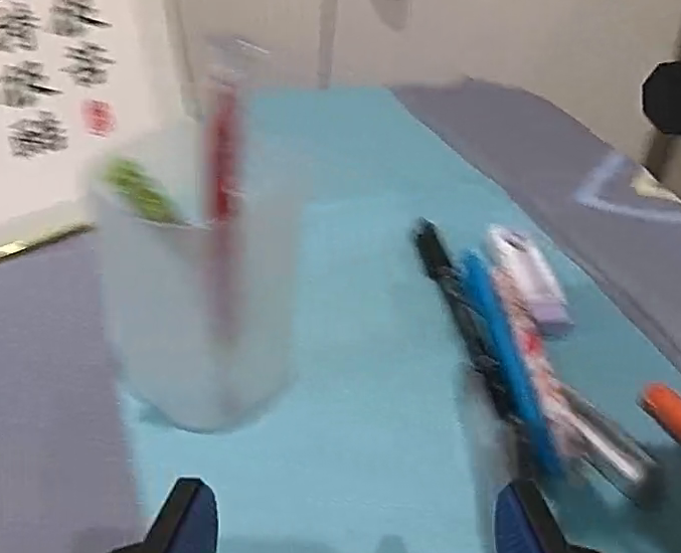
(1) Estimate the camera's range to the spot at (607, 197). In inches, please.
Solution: 16.2 in.
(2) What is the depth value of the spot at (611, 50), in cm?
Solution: 77.7 cm.
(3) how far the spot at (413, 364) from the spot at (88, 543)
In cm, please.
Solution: 15.5 cm.
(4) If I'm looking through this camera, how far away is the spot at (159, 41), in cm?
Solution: 33.7 cm.
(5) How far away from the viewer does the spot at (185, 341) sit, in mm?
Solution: 200 mm.
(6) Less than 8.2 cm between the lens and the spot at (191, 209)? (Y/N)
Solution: N.
